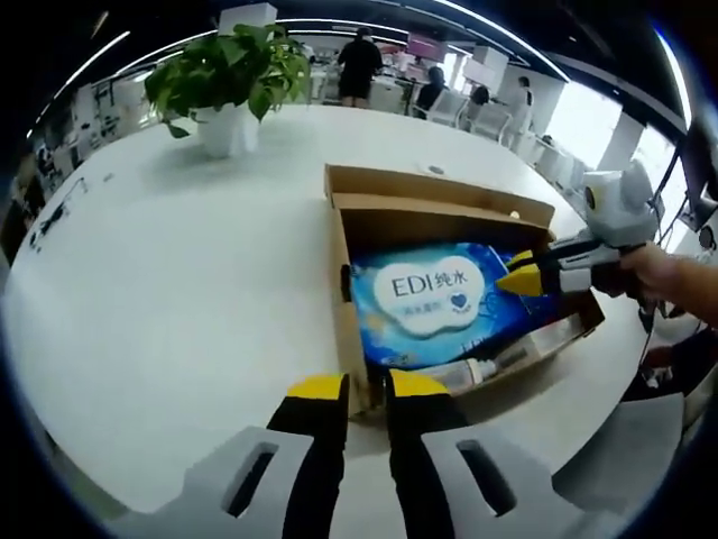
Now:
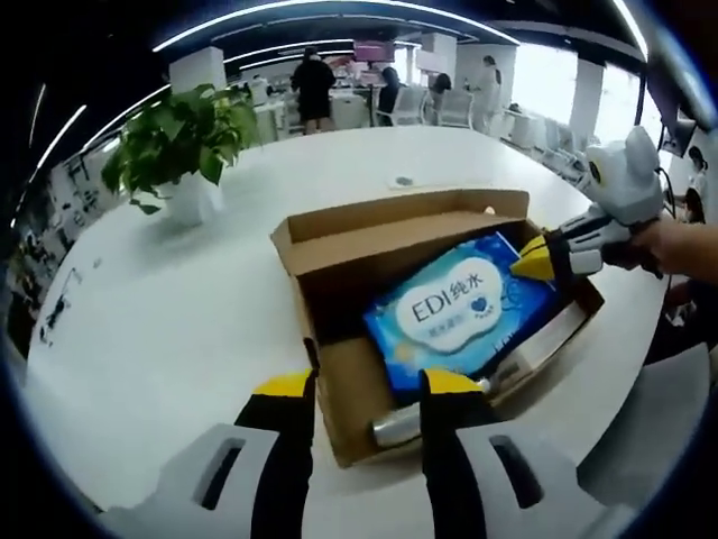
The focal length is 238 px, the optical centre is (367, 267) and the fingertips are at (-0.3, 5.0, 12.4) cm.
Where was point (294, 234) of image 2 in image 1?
[334, 184]
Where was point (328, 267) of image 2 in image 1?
[371, 210]
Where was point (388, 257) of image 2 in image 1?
[411, 222]
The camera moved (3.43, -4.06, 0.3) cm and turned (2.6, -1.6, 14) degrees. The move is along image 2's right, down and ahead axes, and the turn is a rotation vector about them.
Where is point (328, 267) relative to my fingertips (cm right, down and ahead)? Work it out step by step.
In image 1: (371, 210)
Lens distortion: small
Without the rotation = (371, 210) rotated by (-2.6, 1.6, -14) degrees = (365, 221)
Disparity in y = 221 − 267 = -46 px
Pixels from centre = 221 − 267 = -46 px
Depth = (focal length × move down − pixels from centre × move ahead) ÷ disparity = (238 × (-4.06) − (-46) × 0.3) ÷ (-46) = (-966.28 − (-13.8)) ÷ (-46) = -952.48 ÷ (-46) = 20.7 cm
Right of the camera = (x − centre x) × depth ÷ focal length = (328 − 367) × 20.7 ÷ 238 = -3.4 cm
Down from the camera = (y − centre y) × depth ÷ focal length = (267 − 267) × 20.7 ÷ 238 = 0.0 cm
From the fingertips = (right, down, depth) − fingertips = (-3.4, 0.0, 20.7) − (-0.3, 5.0, 12.4) = (-3.1, -5.0, 8.3) cm
Between the fingers? no
